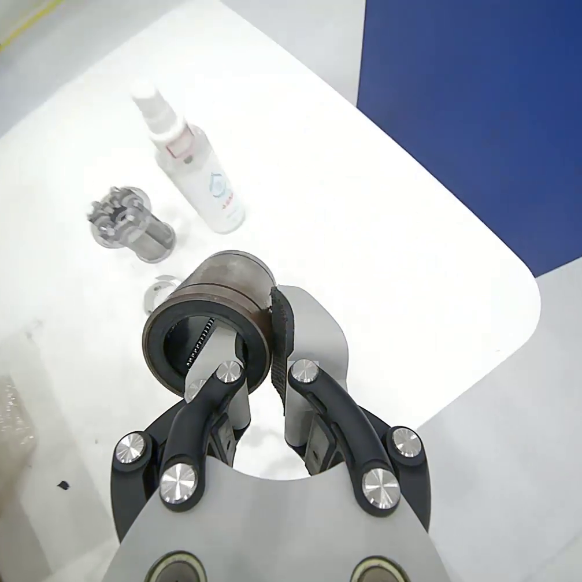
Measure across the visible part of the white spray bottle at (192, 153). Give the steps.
Actual size: about 3.7 cm
Endpoints: (162, 169), (210, 144)
Size in the image = sqrt((210 - 162)^2 + (169 - 144)^2) = 54 px
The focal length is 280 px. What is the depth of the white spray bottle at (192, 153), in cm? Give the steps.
Distance from the camera = focal length * actual size / size in the image = 280 * 3.7 / 54 = 19.2 cm
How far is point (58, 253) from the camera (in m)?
0.301
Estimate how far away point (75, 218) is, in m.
0.310
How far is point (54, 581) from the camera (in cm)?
21.8
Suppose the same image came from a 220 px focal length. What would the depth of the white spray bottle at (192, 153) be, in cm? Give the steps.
Distance from the camera = focal length * actual size / size in the image = 220 * 3.7 / 54 = 15.1 cm
